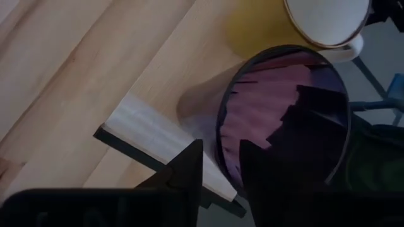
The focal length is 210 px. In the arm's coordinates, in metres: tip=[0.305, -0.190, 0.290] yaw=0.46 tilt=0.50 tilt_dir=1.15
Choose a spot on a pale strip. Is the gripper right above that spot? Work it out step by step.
Pale strip: pixel (158, 136)
Where the gripper would land: (163, 126)
Error right in the image: about -0.006 m
Error up in the image: about -0.013 m
Image right, in the arm's axes = (cos(yaw), sin(yaw)) = (cos(0.46), sin(0.46)) = (0.896, 0.444)
Image up, in the arm's axes = (-sin(yaw), cos(yaw)) = (-0.444, 0.896)
Move = error right * image right + error up * image up = -0.006 * (0.896, 0.444) + (-0.013) * (-0.444, 0.896) = (0.000, -0.014) m
Target = tip + move = (0.305, -0.190) + (0.000, -0.014) = (0.305, -0.204) m
Length of the move = sqrt(0.000^2 + (-0.014)^2) = 0.014 m
Lined up (within 0.02 m)? 0.014 < 0.02, so yes
